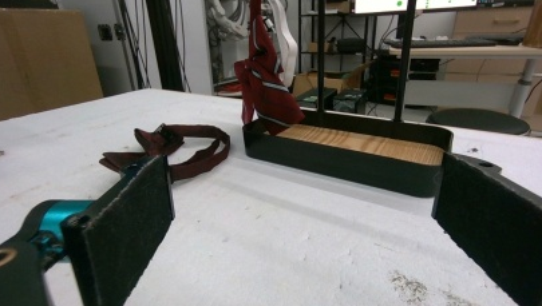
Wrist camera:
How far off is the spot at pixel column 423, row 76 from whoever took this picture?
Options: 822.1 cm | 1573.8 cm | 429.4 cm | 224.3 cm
224.3 cm
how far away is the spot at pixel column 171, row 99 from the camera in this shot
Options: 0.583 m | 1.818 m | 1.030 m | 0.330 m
0.583 m
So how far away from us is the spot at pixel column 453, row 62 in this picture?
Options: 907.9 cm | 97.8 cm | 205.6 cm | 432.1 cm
205.6 cm
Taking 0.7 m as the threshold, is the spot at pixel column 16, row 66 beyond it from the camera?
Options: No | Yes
Yes
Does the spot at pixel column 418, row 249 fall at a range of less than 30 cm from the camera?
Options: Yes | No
Yes
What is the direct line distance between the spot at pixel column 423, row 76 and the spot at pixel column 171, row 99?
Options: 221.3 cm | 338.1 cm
221.3 cm
